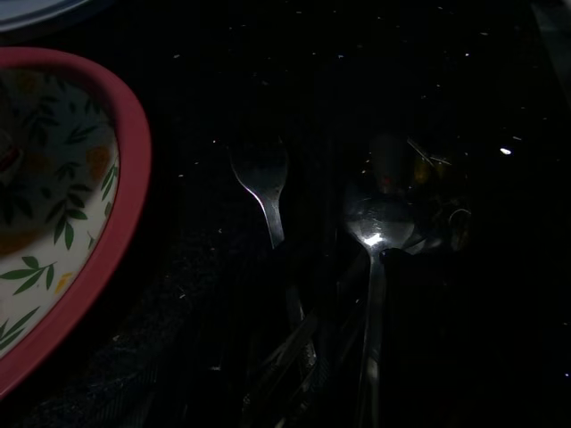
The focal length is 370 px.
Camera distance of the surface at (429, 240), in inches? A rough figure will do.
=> Its depth is about 5 in.
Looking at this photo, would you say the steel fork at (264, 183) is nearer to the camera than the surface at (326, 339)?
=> nope
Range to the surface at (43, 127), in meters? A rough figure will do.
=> Roughly 0.18 m.
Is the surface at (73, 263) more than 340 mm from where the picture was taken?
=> nope
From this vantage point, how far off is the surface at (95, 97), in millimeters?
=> The depth is 187 mm.
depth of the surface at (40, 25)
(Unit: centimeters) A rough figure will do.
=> About 24 cm from the camera.
